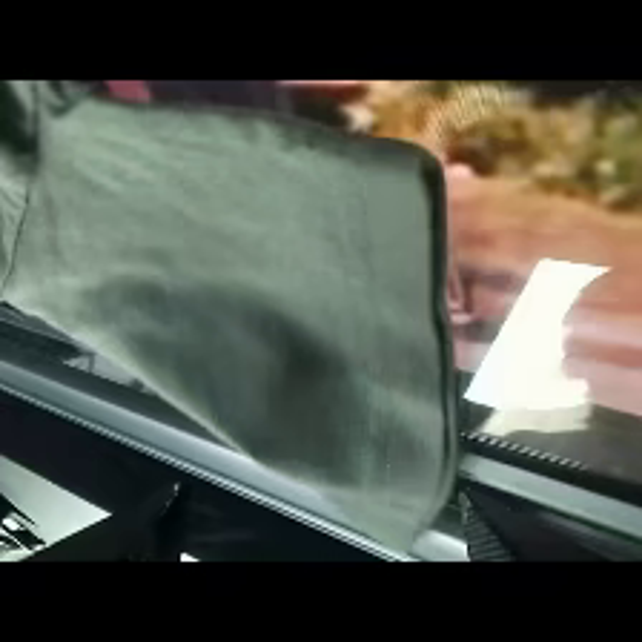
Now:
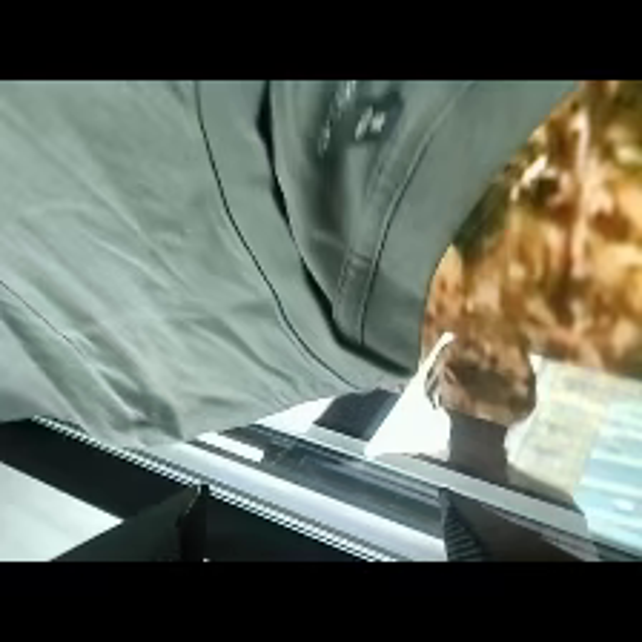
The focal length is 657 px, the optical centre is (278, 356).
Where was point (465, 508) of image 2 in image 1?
on the gripper
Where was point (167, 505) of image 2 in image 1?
on the gripper
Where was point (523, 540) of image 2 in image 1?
on the gripper
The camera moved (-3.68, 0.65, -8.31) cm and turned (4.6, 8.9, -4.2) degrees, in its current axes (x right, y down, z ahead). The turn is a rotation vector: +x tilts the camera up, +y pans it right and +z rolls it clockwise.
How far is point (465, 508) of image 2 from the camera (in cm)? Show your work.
Match in image 1: it moves with the camera, so can't triangulate
Depth by eye ≈ 13.9 cm
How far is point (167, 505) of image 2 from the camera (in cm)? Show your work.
Match in image 1: it moves with the camera, so can't triangulate
Depth by eye ≈ 13.5 cm
